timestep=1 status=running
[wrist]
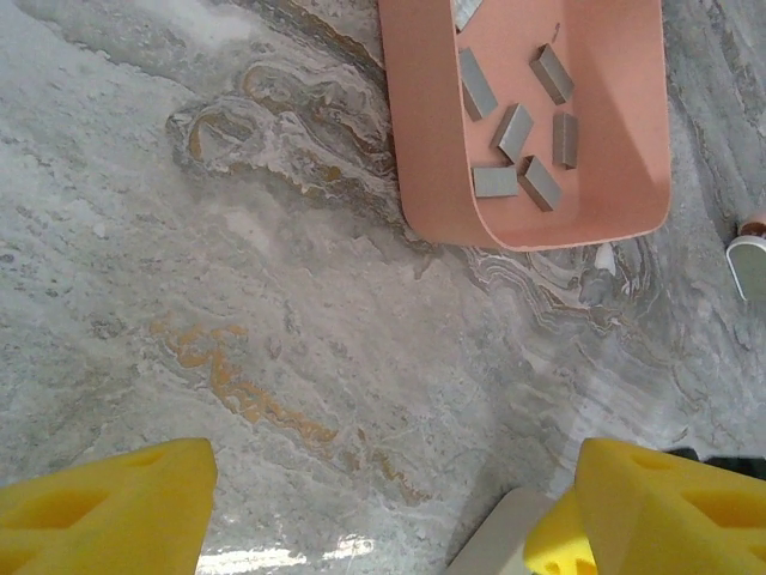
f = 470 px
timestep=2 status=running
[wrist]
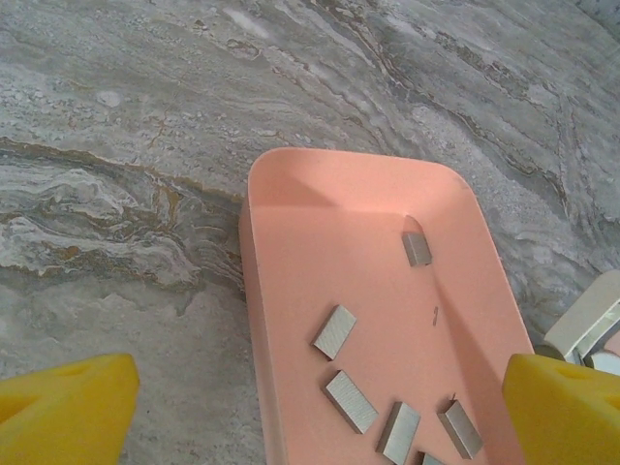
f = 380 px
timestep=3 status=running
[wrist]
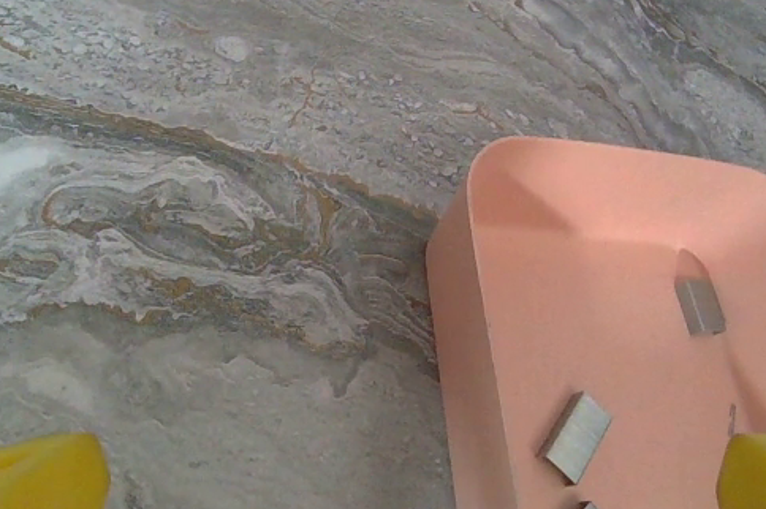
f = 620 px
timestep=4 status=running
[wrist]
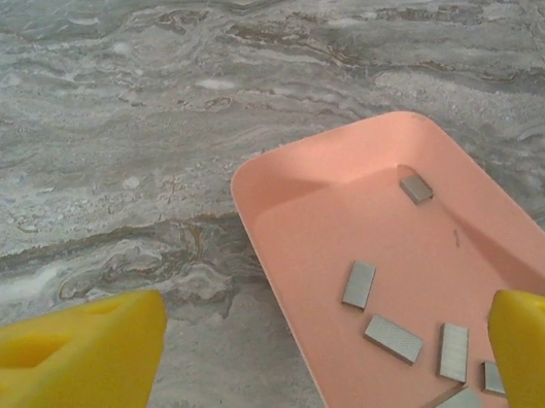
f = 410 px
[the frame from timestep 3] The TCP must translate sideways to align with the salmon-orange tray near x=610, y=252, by 7.2 centimetres right.
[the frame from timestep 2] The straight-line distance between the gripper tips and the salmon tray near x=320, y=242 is 11.8 centimetres.
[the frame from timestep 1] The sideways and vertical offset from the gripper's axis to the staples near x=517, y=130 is 5.4 centimetres right and 4.5 centimetres up.
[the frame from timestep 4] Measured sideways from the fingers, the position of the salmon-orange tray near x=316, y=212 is 0.6 centimetres left.
